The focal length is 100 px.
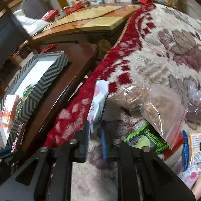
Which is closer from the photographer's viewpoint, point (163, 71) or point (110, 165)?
point (110, 165)

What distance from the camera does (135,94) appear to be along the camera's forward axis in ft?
0.426

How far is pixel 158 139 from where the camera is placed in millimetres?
99

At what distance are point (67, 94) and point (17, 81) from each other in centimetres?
28.8

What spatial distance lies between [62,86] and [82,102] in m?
0.065

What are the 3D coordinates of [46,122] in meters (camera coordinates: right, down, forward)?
(-0.117, 0.049, 0.180)

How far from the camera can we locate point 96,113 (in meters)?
0.105

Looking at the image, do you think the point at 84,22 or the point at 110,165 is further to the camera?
the point at 84,22

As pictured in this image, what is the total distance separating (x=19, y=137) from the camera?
0.105 meters

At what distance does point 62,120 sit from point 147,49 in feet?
0.981

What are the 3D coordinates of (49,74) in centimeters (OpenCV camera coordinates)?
(-12.4, -6.4, 20.5)

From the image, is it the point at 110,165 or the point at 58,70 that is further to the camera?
the point at 58,70

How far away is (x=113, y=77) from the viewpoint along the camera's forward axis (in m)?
0.197

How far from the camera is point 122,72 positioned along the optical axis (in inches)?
7.80

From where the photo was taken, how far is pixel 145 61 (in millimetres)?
199

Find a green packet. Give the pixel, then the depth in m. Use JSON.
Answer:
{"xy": [146, 138], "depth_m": 0.105}

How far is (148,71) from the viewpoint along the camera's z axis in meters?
0.184

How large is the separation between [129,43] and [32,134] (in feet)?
1.223
